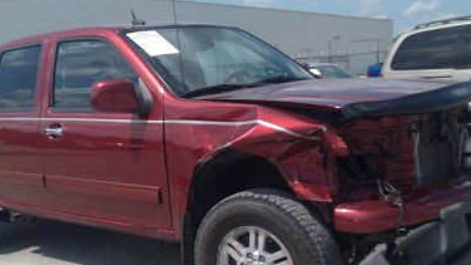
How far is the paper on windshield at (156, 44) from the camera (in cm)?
416.8
